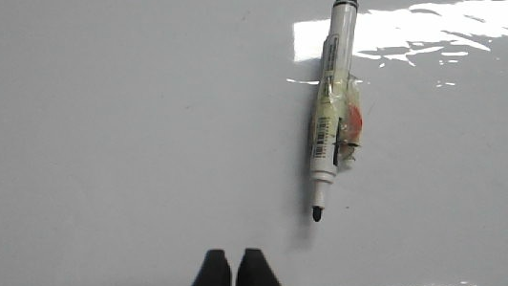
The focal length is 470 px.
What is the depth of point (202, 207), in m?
0.272
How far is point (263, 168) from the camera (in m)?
0.278
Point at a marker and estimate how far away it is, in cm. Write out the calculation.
Position in the image: (329, 113)
Edges: (315, 105), (346, 109)
Apparent size = sqrt((346 - 315)^2 + (109 - 105)^2) = 31 px
Physical size ≈ 1.7 cm
Distance = focal length * physical size / apparent size = 470 * 1.7 / 31 = 25.8 cm
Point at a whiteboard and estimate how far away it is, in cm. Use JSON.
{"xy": [121, 91], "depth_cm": 29.8}
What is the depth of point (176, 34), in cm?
30.9
